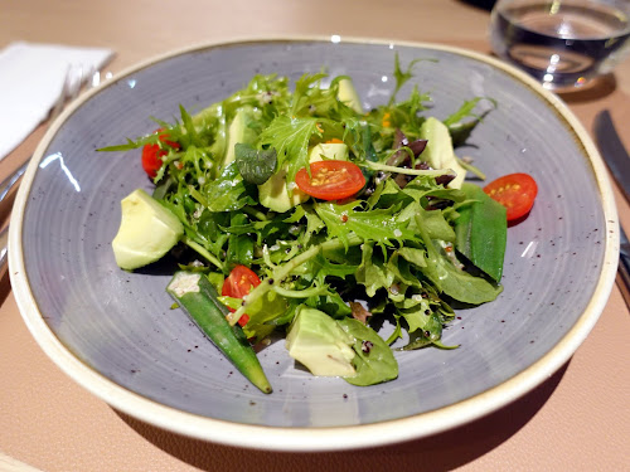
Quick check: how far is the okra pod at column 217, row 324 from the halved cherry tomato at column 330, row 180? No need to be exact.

About 79 millimetres

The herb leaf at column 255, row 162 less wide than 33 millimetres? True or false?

True

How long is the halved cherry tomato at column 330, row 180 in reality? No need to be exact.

About 31 millimetres

